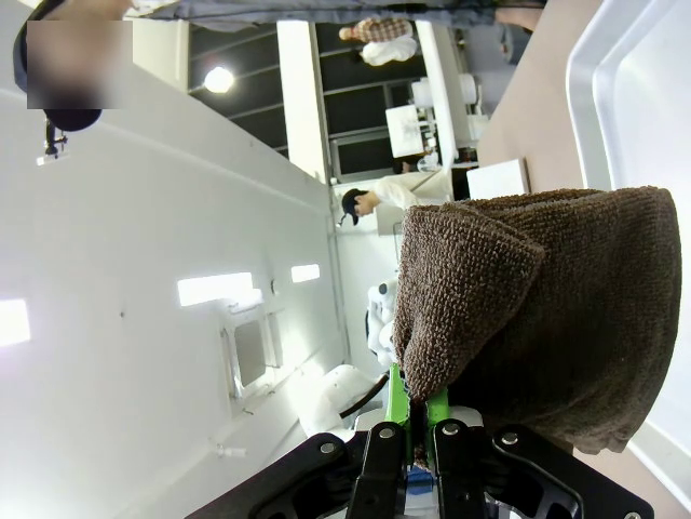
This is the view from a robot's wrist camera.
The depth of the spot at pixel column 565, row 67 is 0.35 m.
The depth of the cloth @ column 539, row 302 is 0.11 m.
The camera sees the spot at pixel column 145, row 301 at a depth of 2.10 m.
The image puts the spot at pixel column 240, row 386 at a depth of 2.97 m.
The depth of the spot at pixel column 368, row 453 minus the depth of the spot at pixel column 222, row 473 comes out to -2.43 m.
